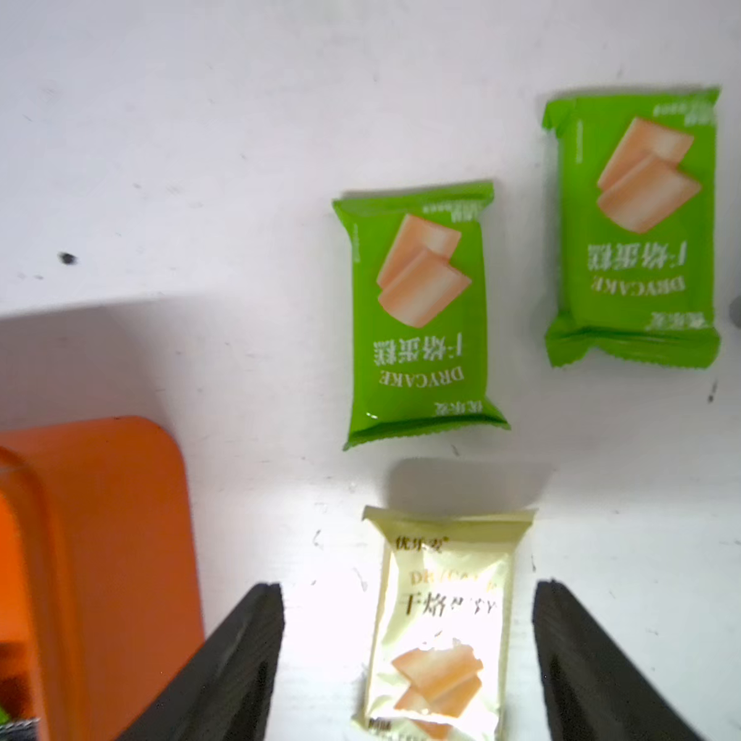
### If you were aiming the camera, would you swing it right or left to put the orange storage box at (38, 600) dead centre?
Left

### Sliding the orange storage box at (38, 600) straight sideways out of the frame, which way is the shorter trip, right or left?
Left

